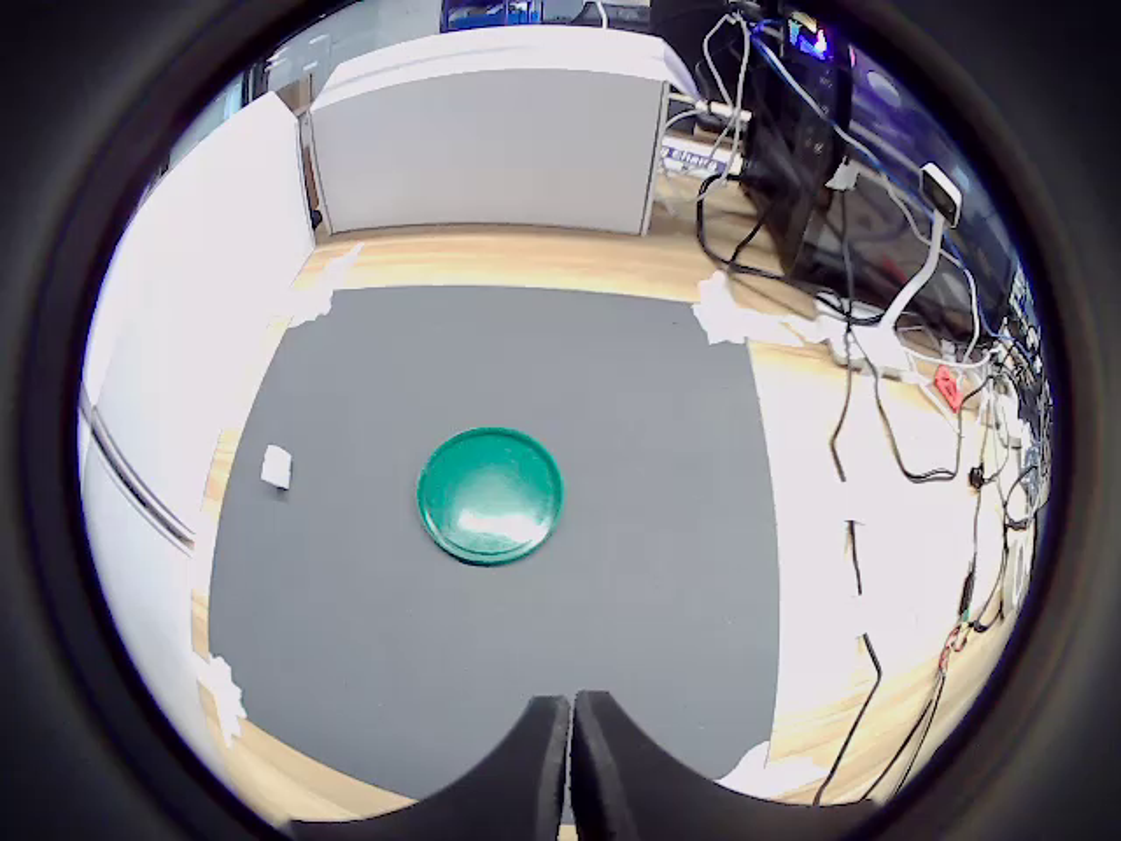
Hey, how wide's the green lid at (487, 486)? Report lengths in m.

Around 0.085 m.

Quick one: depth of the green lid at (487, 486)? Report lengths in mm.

Around 292 mm.

